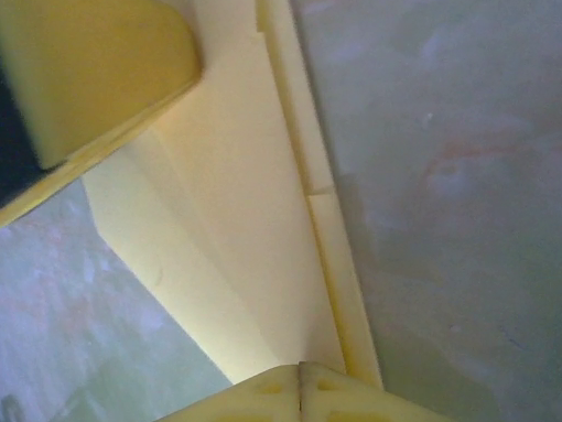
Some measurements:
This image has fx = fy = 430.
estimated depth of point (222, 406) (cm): 7.2
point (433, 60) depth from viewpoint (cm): 6.4
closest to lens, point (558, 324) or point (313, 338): point (558, 324)
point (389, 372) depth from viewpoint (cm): 8.5
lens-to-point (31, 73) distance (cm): 6.9
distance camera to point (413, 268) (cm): 7.5
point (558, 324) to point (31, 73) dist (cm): 9.0
